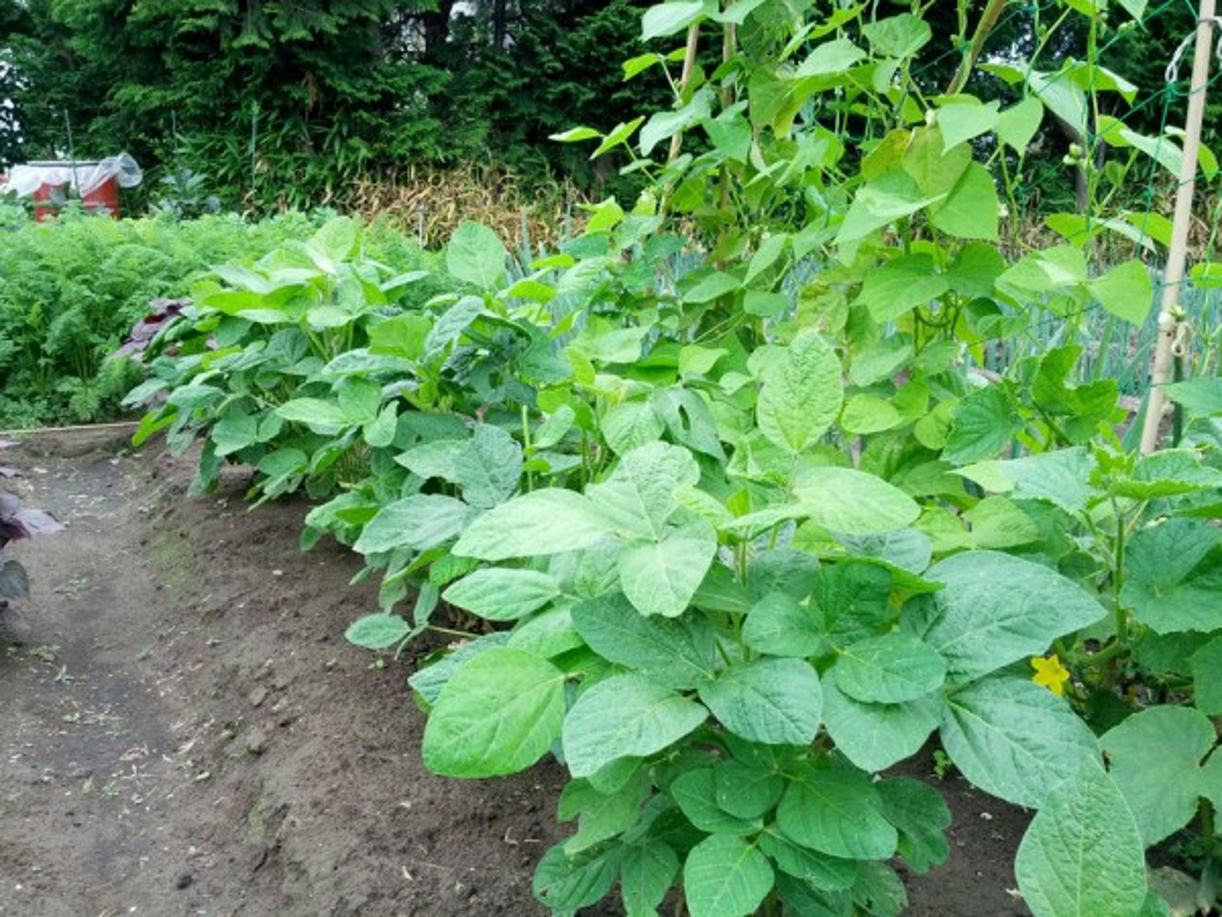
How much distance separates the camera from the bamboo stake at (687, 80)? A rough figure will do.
~12 ft
